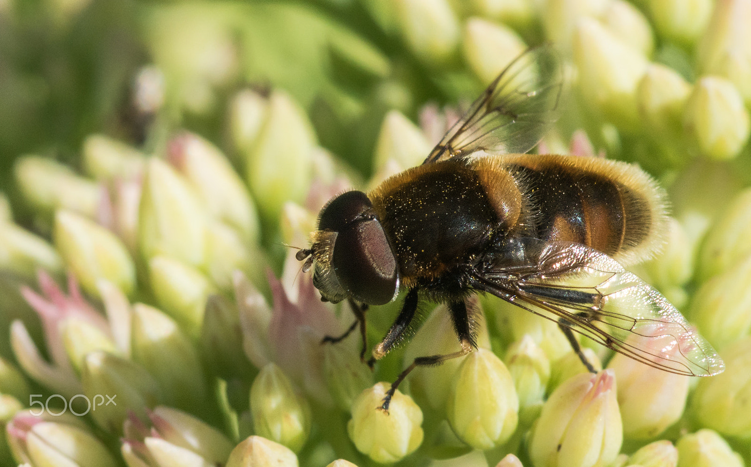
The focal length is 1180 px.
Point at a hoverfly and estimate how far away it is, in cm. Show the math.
Location: (510, 235)
Edges: (330, 202), (720, 359)
Span in pixels = sqrt((720 - 330)^2 + (359 - 202)^2) = 420 px
Actual span: about 1.3 cm
Distance = focal length * actual span / span in pixels = 1180 * 1.3 / 420 = 3.7 cm
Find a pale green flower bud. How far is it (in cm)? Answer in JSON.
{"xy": [280, 157], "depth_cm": 4.9}
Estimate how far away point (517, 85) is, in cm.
4.5
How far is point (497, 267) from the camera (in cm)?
3.8
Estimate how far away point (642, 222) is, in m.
0.039
